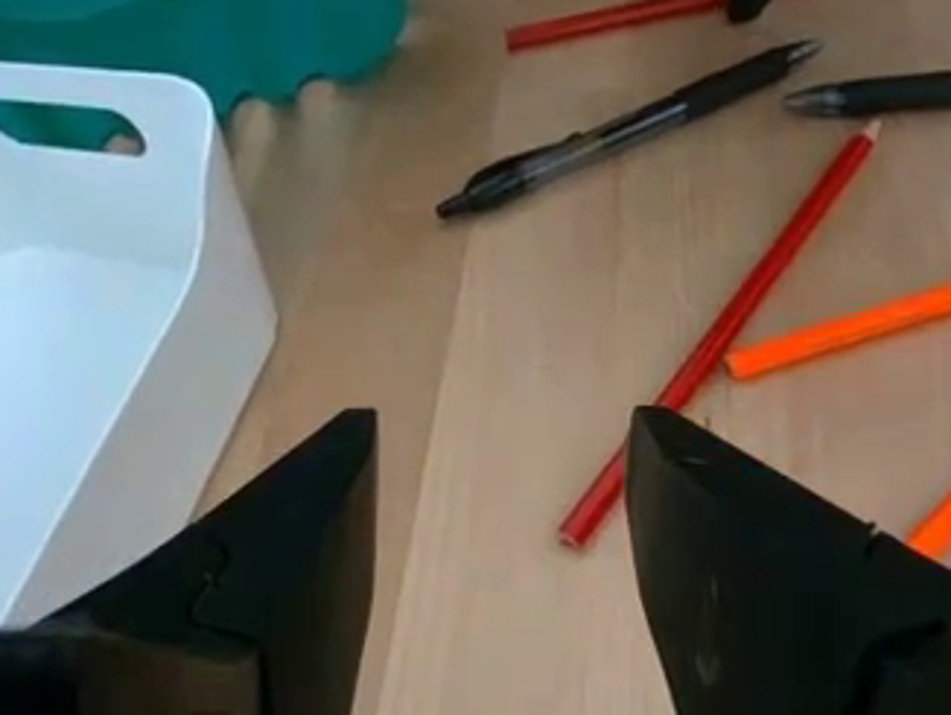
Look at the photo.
- In the wrist camera image, what side-to-side and up-down translation aligns the tool tip with the red pencil seen at (x=579, y=526)?
- Right 2.8 cm; down 8.1 cm
- Is the tool tip left of the black pen seen at (x=520, y=173)?
- Yes
- What's the z-distance of the black pen seen at (x=520, y=173) from the camera?
- 31.1 cm
- How far does the hand have to reach forward to get level with the red pencil seen at (x=579, y=526)?
- 10.4 cm
